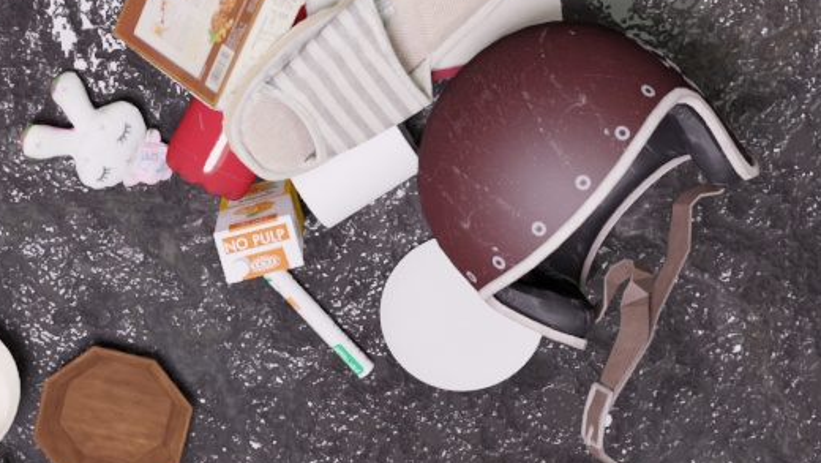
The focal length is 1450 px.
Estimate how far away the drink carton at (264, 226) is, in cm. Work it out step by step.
Edges: (258, 184), (279, 272)
Actual size across the view: about 7.0 cm
Size in the image = sqrt((279 - 258)^2 + (272 - 184)^2) = 90 px
Distance = focal length * actual size / size in the image = 1450 * 7.0 / 90 = 112.8 cm
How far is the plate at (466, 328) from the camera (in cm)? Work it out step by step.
Edges: (393, 269), (512, 376)
Actual size across the view: about 13.2 cm
Size in the image = sqrt((512 - 393)^2 + (376 - 269)^2) = 160 px
Distance = focal length * actual size / size in the image = 1450 * 13.2 / 160 = 119.6 cm
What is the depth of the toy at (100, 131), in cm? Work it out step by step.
Edges: (51, 96), (167, 157)
Actual size across the view: about 10.5 cm
Size in the image = sqrt((167 - 51)^2 + (157 - 96)^2) = 131 px
Distance = focal length * actual size / size in the image = 1450 * 10.5 / 131 = 116.2 cm
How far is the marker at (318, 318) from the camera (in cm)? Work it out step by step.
Edges: (273, 272), (371, 374)
Actual size across the view: about 11.6 cm
Size in the image = sqrt((371 - 273)^2 + (374 - 272)^2) = 141 px
Distance = focal length * actual size / size in the image = 1450 * 11.6 / 141 = 119.3 cm
